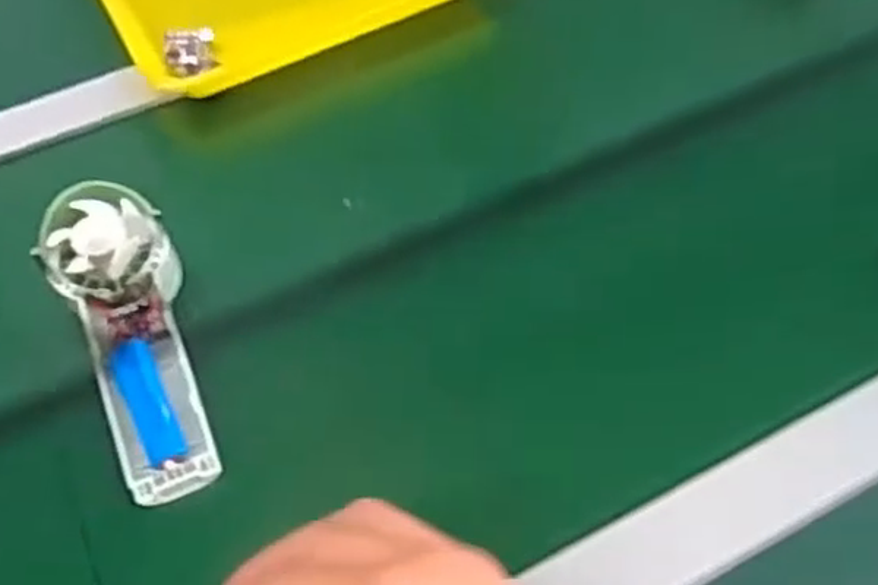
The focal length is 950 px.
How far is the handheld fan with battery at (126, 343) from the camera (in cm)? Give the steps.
Opposite edges: (76, 183), (201, 490)
Real span: about 17.1 cm
Span in the image = sqrt((201 - 76)^2 + (490 - 183)^2) = 331 px
Depth = focal length * real span / span in the image = 950 * 17.1 / 331 = 49.1 cm
